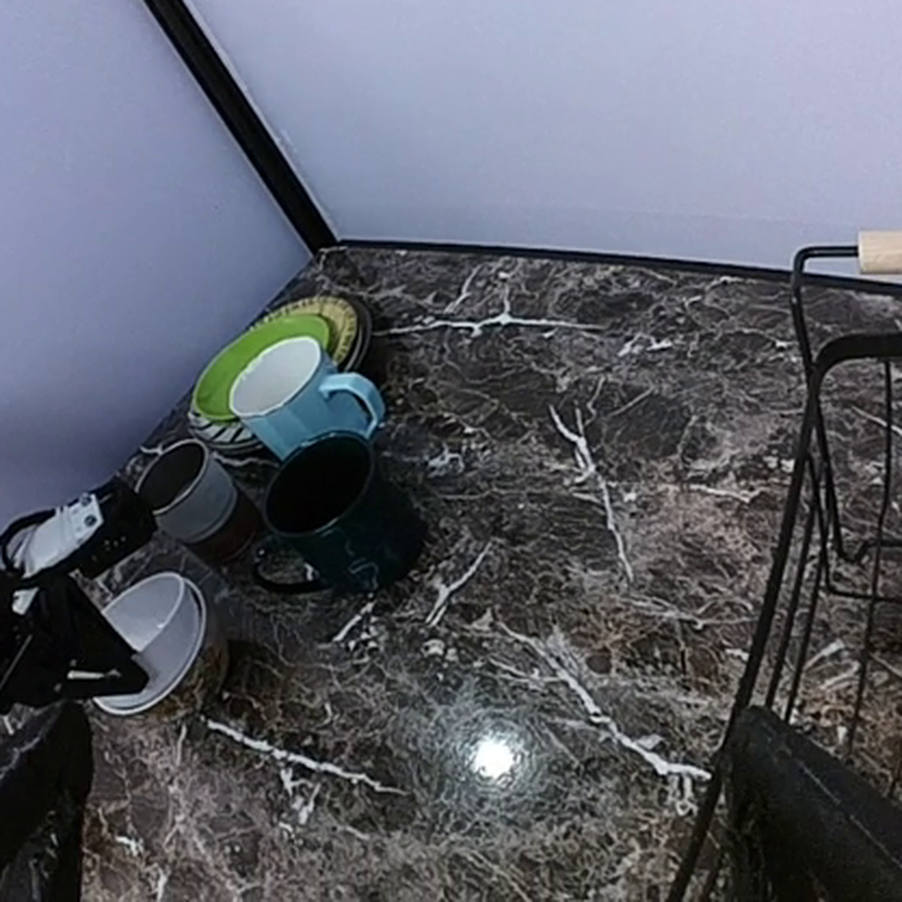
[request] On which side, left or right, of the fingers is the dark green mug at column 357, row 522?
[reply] Left
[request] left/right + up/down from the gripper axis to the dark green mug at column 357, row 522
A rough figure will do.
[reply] Left 3 centimeters, down 19 centimeters
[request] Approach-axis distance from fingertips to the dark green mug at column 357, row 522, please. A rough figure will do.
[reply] Roughly 32 centimeters
